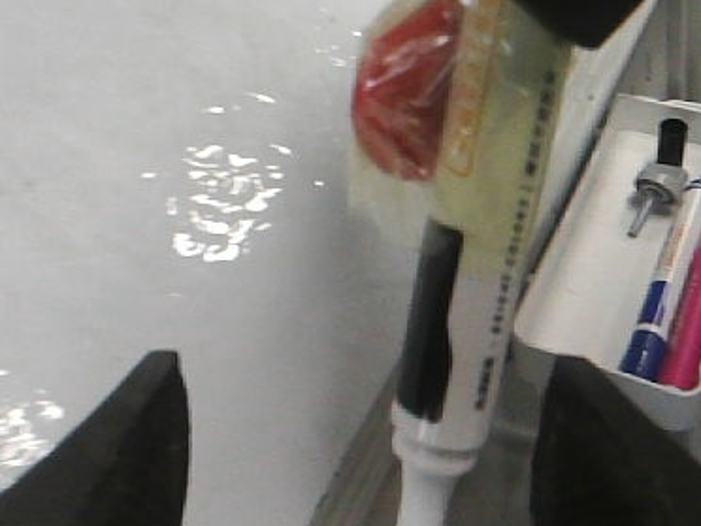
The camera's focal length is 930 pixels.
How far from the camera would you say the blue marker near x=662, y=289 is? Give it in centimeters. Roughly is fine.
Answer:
The blue marker near x=662, y=289 sits about 45 centimeters away.
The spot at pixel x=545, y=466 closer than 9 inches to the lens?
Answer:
yes
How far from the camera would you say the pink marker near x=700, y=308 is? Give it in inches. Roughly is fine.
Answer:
I'd estimate 17 inches.
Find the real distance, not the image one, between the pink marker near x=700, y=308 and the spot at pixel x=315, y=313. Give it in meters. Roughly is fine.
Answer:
Straight line: 0.27 meters.
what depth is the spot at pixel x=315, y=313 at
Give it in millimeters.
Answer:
Depth: 231 millimeters.
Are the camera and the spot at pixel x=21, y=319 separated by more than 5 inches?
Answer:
yes
